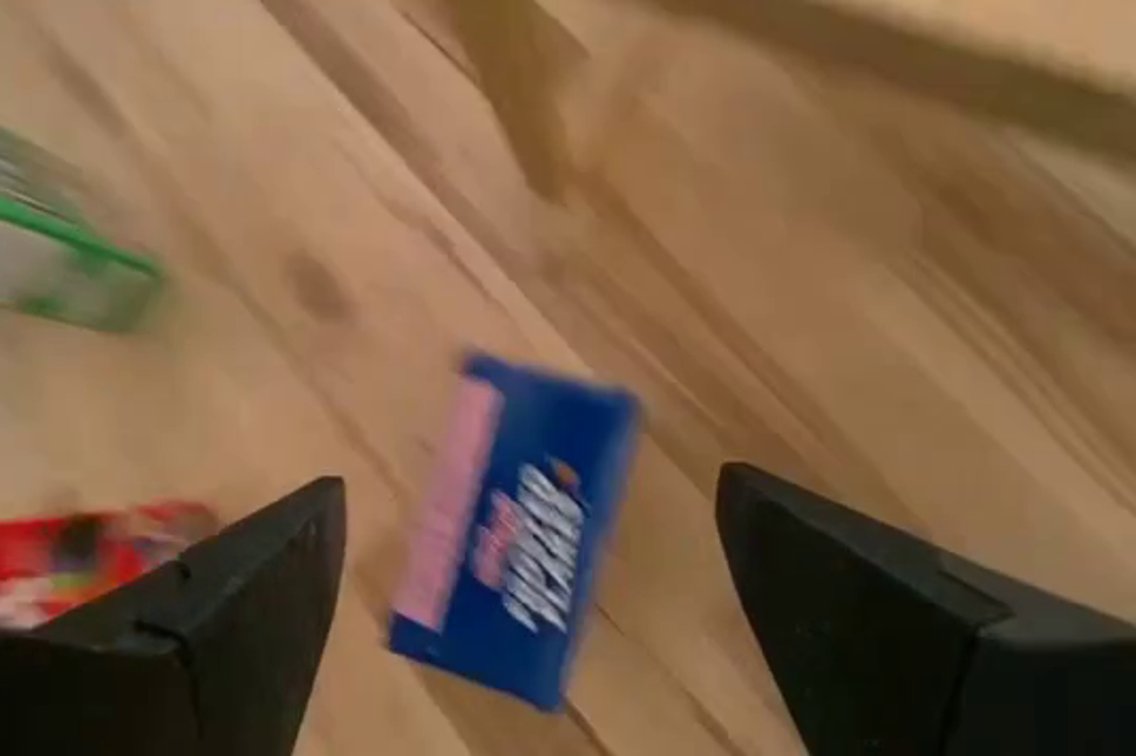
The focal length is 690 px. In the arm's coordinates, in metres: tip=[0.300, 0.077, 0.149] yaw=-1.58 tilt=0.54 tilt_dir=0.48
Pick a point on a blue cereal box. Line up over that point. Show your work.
Blue cereal box: pixel (517, 529)
Where the gripper would land: (584, 475)
Offset right in the image ~ -0.017 m
Offset up in the image ~ -0.013 m
Image right, in the arm's axes = (cos(yaw), sin(yaw)) = (cos(-1.58), sin(-1.58)) = (-0.009, -1.000)
Image up, in the arm's axes = (-sin(yaw), cos(yaw)) = (1.000, -0.009)
Move = offset right * image right + offset up * image up = -0.017 * (-0.009, -1.000) + (-0.013) * (1.000, -0.009) = (-0.013, 0.017) m
New position = tip + move = (0.300, 0.077) + (-0.013, 0.017) = (0.287, 0.094) m
Length of the move = sqrt((-0.013)**2 + 0.017**2) = 0.021 m
Already lined up (within 0.02 m)? 0.021 >= 0.02, so no
